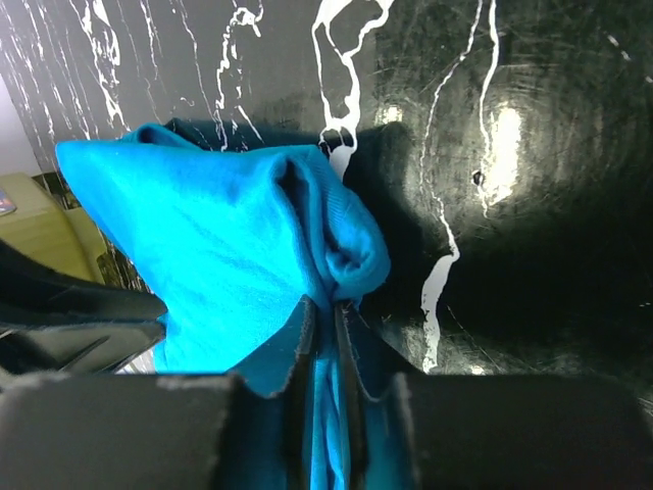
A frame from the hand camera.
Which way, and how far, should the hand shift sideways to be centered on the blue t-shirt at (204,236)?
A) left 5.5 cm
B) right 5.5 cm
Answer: A
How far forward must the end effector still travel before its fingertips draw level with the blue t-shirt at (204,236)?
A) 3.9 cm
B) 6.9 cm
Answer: A
